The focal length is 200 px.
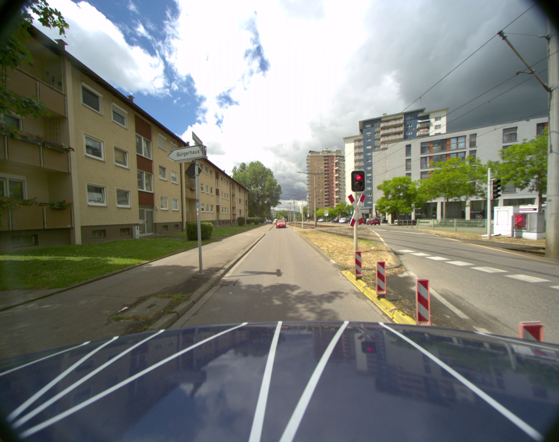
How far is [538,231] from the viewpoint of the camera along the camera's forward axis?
34.4 feet

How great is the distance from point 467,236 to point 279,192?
5794cm

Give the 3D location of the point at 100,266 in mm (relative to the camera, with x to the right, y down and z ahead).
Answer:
(-5902, 1404, 6426)

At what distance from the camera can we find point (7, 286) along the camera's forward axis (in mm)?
4578

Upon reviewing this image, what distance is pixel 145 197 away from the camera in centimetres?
1556

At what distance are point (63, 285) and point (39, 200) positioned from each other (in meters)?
8.61

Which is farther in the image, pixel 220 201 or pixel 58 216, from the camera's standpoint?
pixel 220 201

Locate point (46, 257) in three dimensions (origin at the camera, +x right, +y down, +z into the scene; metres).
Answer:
(-8.57, 1.24, 7.18)

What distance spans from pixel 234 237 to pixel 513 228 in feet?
61.2

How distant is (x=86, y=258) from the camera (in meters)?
7.33

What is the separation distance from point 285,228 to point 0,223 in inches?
1192

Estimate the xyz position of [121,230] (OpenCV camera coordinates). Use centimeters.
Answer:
(-1090, 51, 1348)

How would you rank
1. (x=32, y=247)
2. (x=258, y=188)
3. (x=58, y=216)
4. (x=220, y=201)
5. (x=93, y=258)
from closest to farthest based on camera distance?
1. (x=93, y=258)
2. (x=32, y=247)
3. (x=58, y=216)
4. (x=220, y=201)
5. (x=258, y=188)

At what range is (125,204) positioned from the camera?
13994mm

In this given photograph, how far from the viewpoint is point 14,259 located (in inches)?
261

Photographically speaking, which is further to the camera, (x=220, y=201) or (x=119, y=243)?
(x=220, y=201)

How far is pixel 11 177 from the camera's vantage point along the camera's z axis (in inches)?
339

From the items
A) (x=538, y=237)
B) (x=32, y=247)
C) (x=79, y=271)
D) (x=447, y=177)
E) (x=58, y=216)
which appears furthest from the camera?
(x=447, y=177)

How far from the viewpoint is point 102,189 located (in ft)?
39.2

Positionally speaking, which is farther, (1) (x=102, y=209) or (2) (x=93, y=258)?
(1) (x=102, y=209)

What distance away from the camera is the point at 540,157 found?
12.9 m

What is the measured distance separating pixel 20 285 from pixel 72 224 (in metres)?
7.02

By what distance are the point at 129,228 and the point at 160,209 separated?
12.4 ft
